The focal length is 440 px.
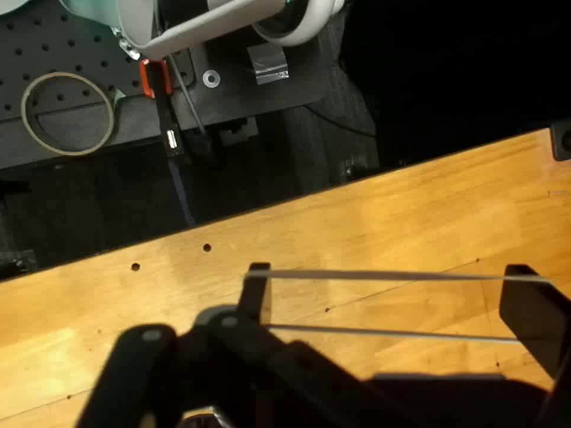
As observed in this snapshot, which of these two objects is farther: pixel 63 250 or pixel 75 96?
pixel 63 250

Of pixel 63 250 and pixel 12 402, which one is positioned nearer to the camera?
pixel 12 402

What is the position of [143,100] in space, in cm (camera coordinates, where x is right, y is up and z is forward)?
(-16.0, 12.8, 50.1)

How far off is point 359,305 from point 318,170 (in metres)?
0.881

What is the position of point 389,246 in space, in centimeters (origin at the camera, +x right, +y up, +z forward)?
(13.0, -4.1, 53.8)

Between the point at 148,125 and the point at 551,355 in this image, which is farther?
the point at 148,125

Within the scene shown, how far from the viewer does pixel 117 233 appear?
131.4cm

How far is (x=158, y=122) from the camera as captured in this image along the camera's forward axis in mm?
510

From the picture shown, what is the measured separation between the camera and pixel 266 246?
0.513m

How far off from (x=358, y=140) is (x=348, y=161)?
75mm

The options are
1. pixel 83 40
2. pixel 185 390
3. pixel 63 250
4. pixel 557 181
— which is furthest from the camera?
pixel 63 250

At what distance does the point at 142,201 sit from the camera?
1.311 metres

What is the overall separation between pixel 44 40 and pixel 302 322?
424mm

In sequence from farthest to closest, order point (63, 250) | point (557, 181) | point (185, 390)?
point (63, 250) → point (557, 181) → point (185, 390)

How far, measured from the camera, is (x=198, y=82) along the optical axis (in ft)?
1.649

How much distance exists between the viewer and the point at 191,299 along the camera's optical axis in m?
0.509

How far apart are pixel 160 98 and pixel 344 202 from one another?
23.7 centimetres

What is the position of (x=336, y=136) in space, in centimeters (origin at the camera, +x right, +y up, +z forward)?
(16.3, 24.7, 138.3)

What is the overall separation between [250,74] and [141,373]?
46.2cm

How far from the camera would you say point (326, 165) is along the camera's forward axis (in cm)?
139.1

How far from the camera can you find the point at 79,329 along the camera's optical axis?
19.43 inches

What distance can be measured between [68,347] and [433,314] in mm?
440

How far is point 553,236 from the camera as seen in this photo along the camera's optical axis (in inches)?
22.50
